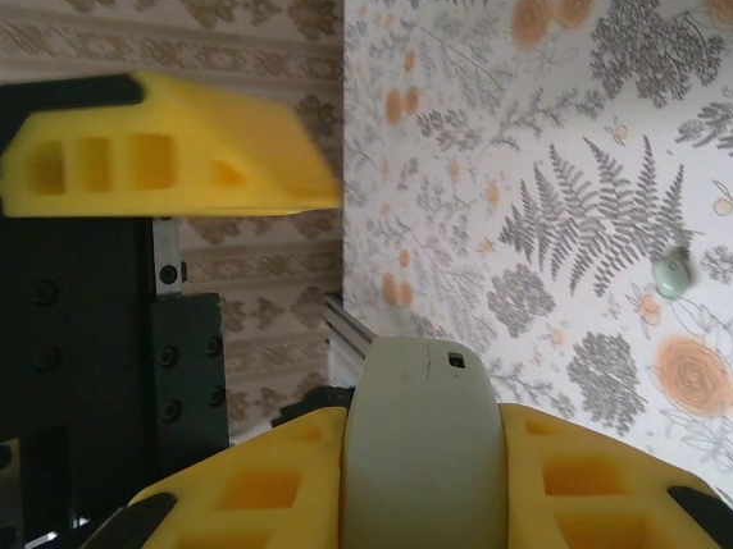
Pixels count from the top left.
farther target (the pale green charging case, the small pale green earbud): the small pale green earbud
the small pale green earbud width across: 0.7 in
